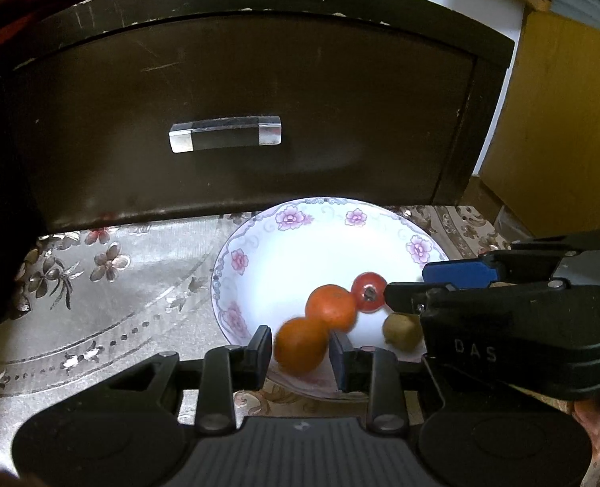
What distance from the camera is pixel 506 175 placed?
2.231ft

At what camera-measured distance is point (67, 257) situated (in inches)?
9.13

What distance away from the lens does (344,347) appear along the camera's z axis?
0.371ft

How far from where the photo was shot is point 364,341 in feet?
0.638

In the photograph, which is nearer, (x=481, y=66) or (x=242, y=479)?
(x=242, y=479)

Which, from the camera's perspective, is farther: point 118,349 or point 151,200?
point 151,200

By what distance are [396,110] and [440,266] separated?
15.3cm

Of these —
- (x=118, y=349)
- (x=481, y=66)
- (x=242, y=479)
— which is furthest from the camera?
(x=481, y=66)

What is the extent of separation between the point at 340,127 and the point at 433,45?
4.73 inches

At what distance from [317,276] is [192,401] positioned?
13.5 centimetres

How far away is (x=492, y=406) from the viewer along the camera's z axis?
0.055m

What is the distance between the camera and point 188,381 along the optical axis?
87 mm

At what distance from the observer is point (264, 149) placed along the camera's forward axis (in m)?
0.252

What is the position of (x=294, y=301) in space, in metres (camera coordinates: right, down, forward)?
(-0.004, 0.043, 0.218)

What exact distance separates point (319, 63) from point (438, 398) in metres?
0.234

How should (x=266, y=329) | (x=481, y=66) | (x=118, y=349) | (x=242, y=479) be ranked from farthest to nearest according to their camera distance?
(x=481, y=66) > (x=118, y=349) > (x=266, y=329) > (x=242, y=479)

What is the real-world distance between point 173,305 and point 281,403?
0.369 feet

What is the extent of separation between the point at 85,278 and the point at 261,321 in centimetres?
17.6

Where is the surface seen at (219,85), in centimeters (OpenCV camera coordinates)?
(-6.3, -12.6, 20.5)

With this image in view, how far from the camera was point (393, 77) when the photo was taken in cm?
22.0

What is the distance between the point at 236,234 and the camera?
0.231 metres

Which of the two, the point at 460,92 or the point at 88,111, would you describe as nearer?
the point at 88,111

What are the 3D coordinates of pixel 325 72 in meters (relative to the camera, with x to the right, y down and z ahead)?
(0.021, -0.140, 0.212)
